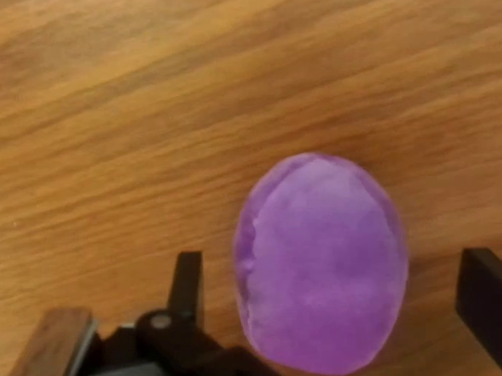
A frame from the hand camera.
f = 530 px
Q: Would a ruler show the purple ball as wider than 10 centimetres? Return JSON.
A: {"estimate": false}
